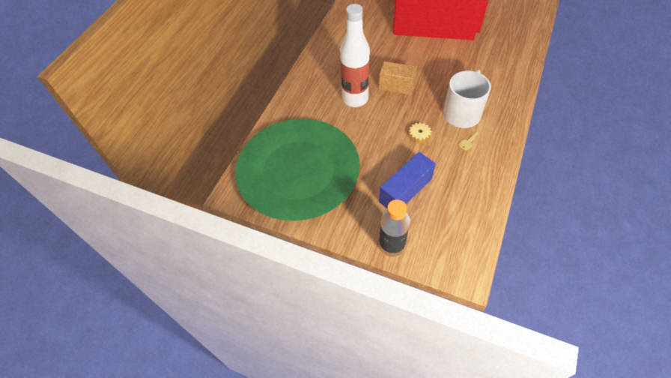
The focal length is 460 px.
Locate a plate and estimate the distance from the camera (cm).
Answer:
[297, 169], 93.3 cm

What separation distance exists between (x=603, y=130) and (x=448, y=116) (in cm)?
116.3

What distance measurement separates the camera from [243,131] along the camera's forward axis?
1.357 meters

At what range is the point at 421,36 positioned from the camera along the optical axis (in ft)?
3.747

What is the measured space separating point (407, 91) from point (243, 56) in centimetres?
47.3

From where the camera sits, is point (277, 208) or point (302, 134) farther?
point (302, 134)

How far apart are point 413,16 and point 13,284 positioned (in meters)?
1.555

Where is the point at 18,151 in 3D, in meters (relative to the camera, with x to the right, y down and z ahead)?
(-0.325, -0.038, 0.466)

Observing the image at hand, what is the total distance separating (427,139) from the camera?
0.953 meters

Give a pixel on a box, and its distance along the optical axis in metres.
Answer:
[398, 77], 1.005 metres

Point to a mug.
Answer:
[464,107]

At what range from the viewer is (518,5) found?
1.193 m

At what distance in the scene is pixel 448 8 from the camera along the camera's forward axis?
1.065 m

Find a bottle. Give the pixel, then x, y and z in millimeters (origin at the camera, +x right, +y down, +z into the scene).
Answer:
(394, 229), at (96, 65, 742)

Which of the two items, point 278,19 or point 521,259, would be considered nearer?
point 278,19

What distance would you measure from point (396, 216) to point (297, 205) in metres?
0.236

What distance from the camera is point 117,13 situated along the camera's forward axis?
78.8 centimetres

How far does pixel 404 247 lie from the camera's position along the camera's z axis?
821mm

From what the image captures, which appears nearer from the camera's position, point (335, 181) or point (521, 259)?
point (335, 181)

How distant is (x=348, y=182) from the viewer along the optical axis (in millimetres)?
899

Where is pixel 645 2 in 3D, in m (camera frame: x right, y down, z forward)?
(1.509, -0.904, 2.212)
